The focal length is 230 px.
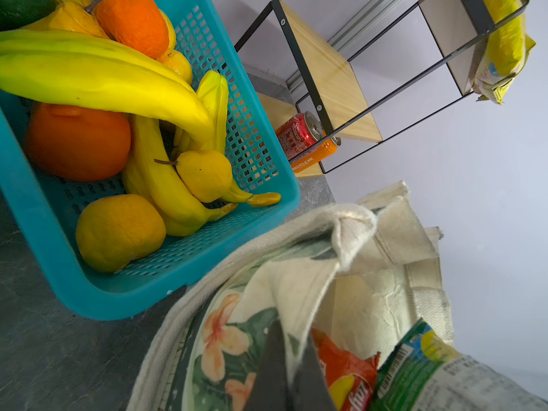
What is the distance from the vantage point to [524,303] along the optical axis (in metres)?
0.512

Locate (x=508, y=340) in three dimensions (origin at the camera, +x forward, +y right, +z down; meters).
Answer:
(0.545, 0.576, 0.310)

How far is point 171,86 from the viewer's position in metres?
0.197

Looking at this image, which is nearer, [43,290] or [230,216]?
[43,290]

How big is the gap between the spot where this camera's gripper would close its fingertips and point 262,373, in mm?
29

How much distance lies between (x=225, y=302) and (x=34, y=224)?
0.111m

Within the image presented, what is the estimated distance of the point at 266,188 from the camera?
1.115ft

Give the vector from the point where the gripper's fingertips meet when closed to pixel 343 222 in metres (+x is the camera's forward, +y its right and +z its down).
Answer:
(0.006, 0.027, -0.043)

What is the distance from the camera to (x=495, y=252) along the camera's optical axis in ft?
1.730

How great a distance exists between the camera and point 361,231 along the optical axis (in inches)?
3.92

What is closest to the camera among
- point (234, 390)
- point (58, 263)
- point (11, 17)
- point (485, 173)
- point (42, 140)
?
point (234, 390)

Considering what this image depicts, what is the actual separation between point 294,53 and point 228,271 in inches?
12.03

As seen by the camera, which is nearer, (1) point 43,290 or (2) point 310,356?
(2) point 310,356

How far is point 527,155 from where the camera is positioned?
46.9 centimetres

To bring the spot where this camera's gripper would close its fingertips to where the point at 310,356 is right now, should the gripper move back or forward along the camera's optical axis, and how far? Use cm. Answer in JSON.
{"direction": "back", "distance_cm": 2.3}

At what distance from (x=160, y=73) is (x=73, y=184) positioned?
0.443ft

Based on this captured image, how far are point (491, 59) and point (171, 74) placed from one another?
1.031 feet

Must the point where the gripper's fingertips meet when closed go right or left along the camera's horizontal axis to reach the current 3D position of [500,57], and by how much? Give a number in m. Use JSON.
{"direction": "right", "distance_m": 0.217}

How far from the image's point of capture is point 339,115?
34.1 centimetres

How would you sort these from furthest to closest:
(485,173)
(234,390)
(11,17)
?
(485,173), (11,17), (234,390)

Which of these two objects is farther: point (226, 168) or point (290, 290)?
point (226, 168)

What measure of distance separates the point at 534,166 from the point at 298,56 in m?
0.553

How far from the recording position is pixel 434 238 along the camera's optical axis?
0.536ft

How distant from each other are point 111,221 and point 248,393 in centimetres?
17.2

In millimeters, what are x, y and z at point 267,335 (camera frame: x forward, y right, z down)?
(84, -2, 44)

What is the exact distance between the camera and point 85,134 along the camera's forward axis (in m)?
0.194

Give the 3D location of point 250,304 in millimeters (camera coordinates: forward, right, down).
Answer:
(99, -10, 39)
